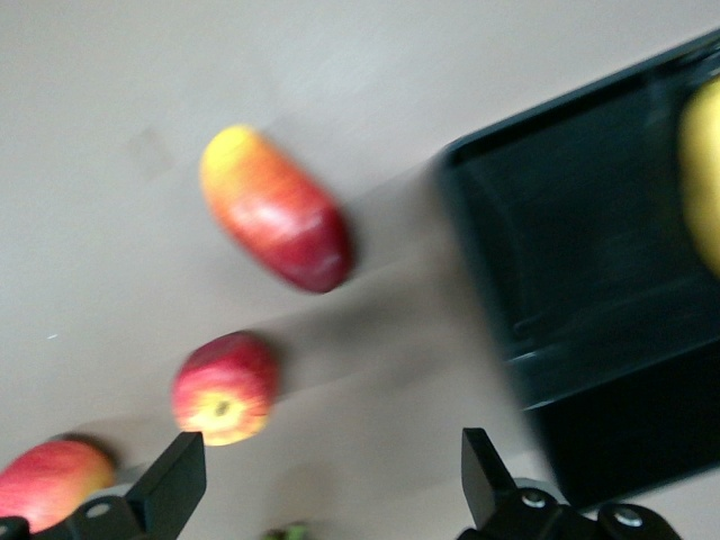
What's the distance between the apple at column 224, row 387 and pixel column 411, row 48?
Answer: 0.251 meters.
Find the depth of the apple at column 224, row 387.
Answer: 0.279 meters.
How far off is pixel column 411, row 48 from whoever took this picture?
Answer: 0.284 meters.
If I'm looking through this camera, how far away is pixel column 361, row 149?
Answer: 0.300 meters.
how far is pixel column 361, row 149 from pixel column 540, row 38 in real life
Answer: 0.137 meters.
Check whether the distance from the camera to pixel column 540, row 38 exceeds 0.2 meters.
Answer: Yes.
